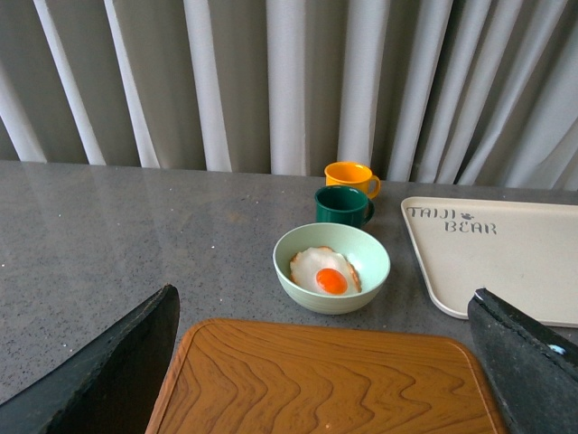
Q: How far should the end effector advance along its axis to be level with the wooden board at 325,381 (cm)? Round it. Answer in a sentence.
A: That'd be 13 cm.
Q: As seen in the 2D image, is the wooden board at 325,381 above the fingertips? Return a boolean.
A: False.
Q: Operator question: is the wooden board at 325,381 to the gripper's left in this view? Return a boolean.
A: False
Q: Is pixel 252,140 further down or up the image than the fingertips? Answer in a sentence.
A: In the image, pixel 252,140 appears further up.
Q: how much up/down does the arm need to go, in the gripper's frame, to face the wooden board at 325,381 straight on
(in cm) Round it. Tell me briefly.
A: Should be 21 cm down.
